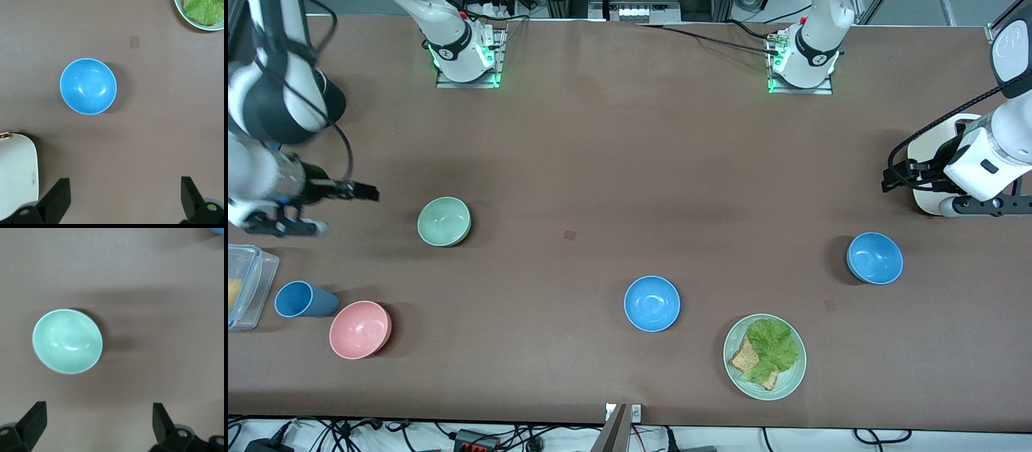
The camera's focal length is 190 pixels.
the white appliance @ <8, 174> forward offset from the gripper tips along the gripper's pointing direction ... 241 mm
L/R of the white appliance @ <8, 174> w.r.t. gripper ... Left
